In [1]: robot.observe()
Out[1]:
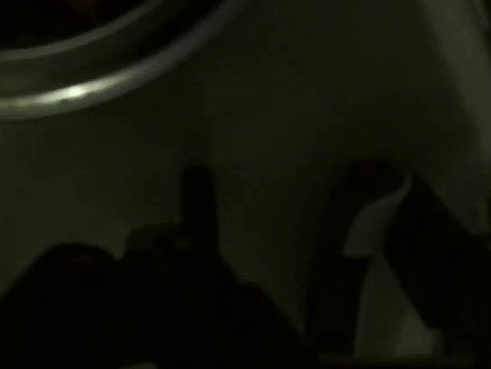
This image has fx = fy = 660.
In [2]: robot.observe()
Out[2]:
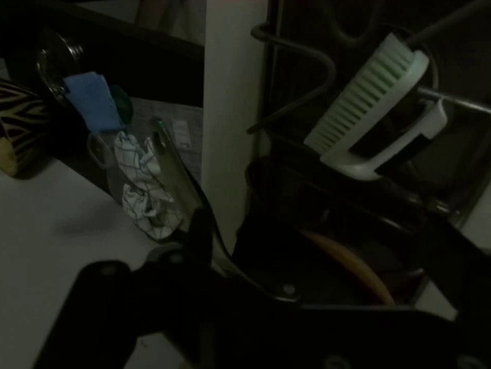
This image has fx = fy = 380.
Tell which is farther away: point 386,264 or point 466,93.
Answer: Point 386,264.
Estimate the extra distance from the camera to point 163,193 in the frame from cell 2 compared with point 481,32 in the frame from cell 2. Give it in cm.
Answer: 56.6 cm.
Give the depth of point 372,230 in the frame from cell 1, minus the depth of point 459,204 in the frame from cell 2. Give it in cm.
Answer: -15.4 cm.
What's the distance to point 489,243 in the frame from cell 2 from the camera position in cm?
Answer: 30.8 cm.
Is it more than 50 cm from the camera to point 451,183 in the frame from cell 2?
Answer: No.
